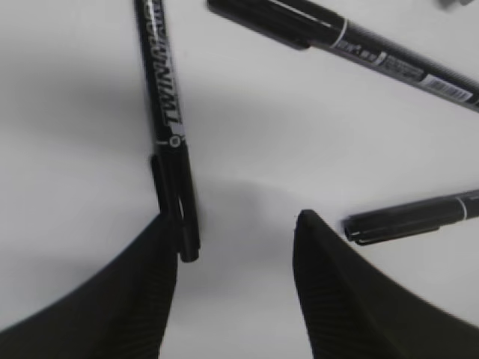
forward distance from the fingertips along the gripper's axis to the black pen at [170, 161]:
19 millimetres
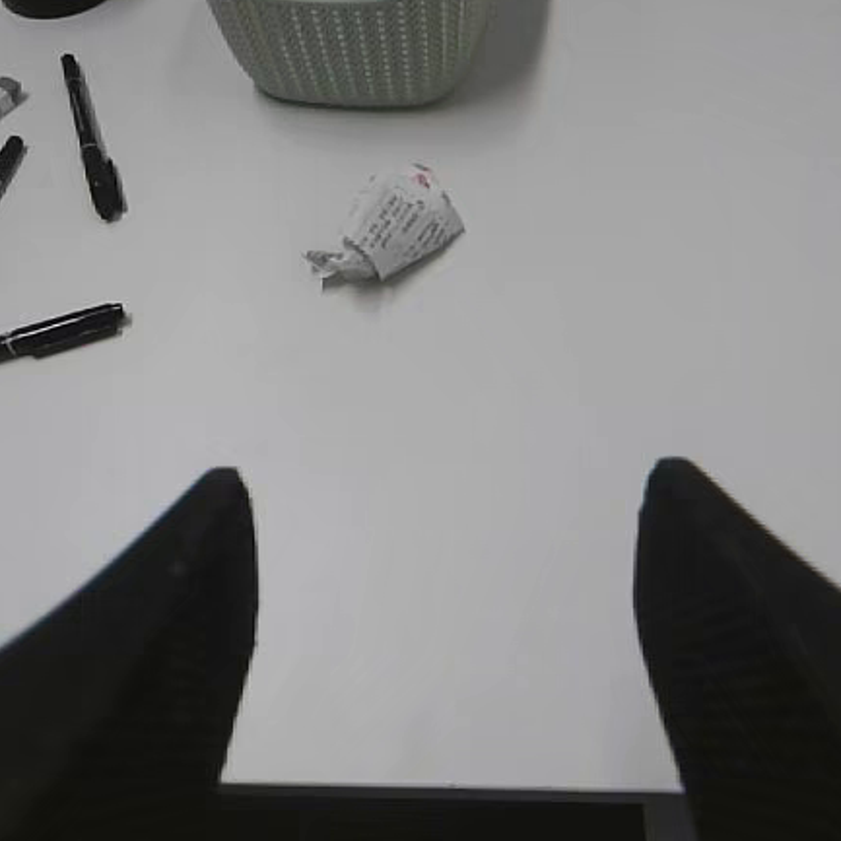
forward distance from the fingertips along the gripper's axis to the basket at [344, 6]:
381 millimetres
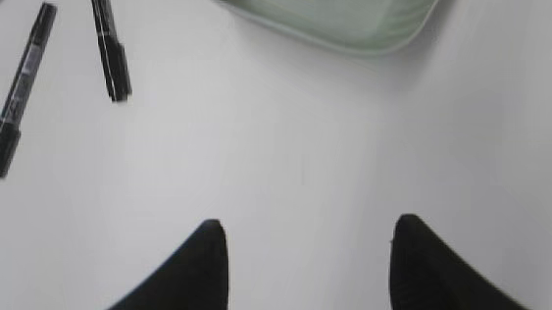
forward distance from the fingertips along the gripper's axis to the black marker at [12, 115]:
231 millimetres
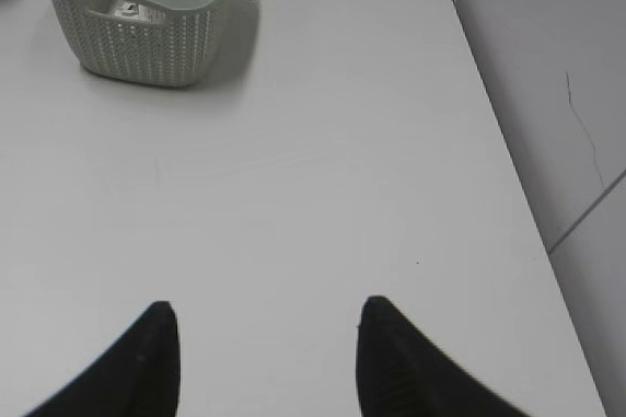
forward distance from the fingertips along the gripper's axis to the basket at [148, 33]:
374 millimetres
